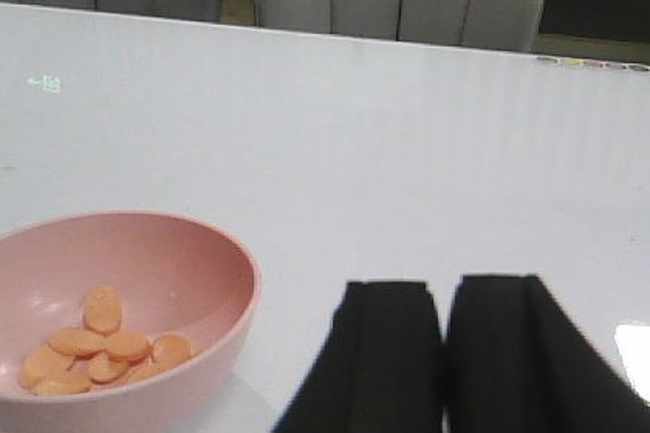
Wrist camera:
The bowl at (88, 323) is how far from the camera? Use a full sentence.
Along the camera's viewing axis, the bowl is 0.378 m out.
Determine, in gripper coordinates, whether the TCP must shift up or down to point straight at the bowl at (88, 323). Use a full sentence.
In the gripper frame, the vertical direction toward the bowl at (88, 323) is down.
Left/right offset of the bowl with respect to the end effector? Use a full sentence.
Taken left-right from the claw, the bowl is located 0.170 m left.
